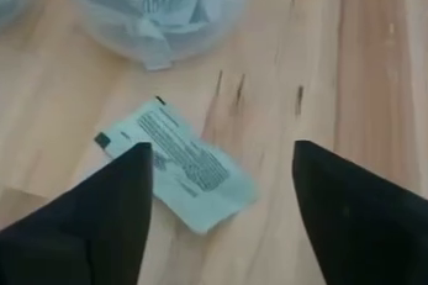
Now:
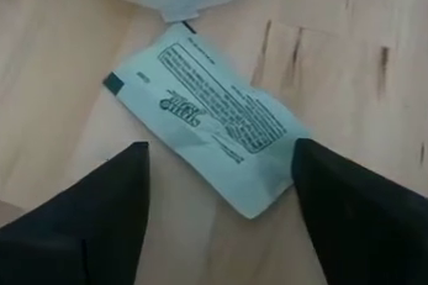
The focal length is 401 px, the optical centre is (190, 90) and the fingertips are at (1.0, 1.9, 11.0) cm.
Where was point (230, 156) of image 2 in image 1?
[188, 192]
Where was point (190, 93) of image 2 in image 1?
[160, 147]
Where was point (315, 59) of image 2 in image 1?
[252, 97]
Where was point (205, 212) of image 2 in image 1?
[167, 238]
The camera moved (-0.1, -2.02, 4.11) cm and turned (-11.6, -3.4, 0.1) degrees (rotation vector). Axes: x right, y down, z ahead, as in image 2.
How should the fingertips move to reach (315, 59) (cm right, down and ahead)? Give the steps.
In image 1: (252, 97)
Lens distortion: small
With the camera's turn undone = (252, 97) rotated by (11.6, 3.4, -0.1) degrees = (278, 14)
Shift in y = 14 − 59 = -45 px
Pixels from centre = 14 − 90 = -76 px
Depth = (focal length × move down − pixels from centre × move ahead) ÷ shift = (401 × (-2.02) − (-76) × 4.11) ÷ (-45) = (-810.02 − (-312.36)) ÷ (-45) = -497.66 ÷ (-45) = 11.1 cm
Right of the camera = (x − centre x) × depth ÷ focal length = (315 − 190) × 11.1 ÷ 401 = 3.5 cm
Down from the camera = (y − centre y) × depth ÷ focal length = (59 − 90) × 11.1 ÷ 401 = -0.9 cm
From the fingertips = (right, down, depth) − fingertips = (3.5, -0.9, 11.1) − (1.0, 1.9, 11.0) = (2.5, -2.8, 0.1) cm
If I closed now, would that point be between the fingertips? no
